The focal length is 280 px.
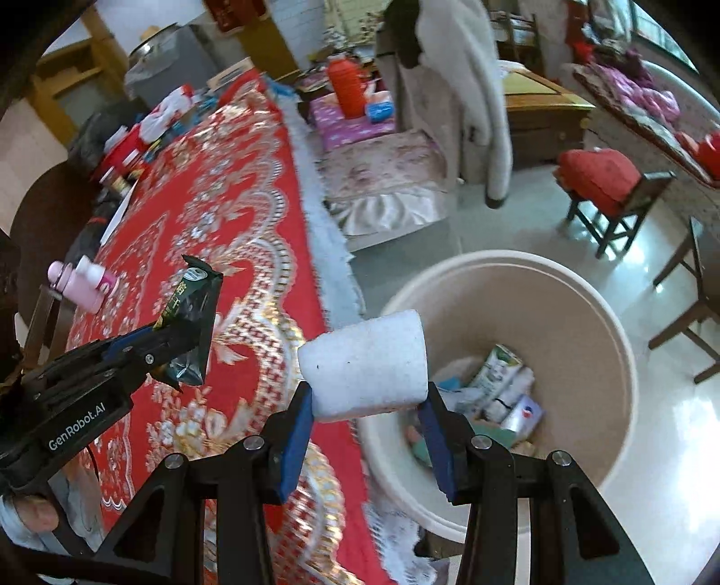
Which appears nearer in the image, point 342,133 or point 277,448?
point 277,448

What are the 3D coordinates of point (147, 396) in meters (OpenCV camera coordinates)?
(-0.250, 0.089, 0.244)

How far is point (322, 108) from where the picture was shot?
3.995 feet

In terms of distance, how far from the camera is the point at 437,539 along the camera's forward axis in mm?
336

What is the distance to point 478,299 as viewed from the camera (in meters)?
0.29

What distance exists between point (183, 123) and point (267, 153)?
769mm

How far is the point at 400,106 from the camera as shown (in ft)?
2.48

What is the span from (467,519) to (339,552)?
112 millimetres

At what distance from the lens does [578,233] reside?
944mm

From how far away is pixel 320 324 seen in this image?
0.24 m

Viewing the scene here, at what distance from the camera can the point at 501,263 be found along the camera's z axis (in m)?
0.24

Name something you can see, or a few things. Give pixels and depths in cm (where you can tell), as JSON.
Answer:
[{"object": "pink bottle", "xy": [74, 288]}, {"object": "small white bottle", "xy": [97, 275]}, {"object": "beige trash bin", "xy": [598, 324], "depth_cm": 20.0}, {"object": "white foam block", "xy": [364, 365], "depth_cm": 11.1}, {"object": "red floral cloth", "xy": [216, 216], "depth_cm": 34.9}]

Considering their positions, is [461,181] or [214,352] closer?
[214,352]

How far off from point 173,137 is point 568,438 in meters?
1.37

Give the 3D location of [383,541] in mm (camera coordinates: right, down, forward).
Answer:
(17, 174, 166)

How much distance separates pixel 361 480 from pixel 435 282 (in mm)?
185

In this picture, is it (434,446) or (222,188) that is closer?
(434,446)

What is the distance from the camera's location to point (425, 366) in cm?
10.7
